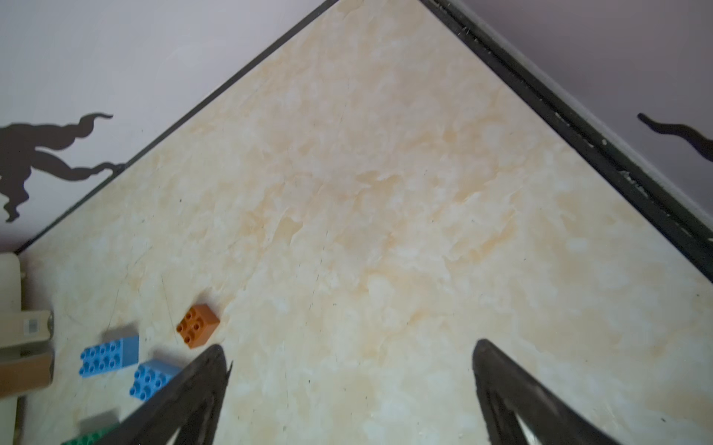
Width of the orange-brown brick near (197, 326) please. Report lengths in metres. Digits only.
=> 0.035
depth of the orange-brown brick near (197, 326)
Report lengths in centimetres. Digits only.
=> 28.1
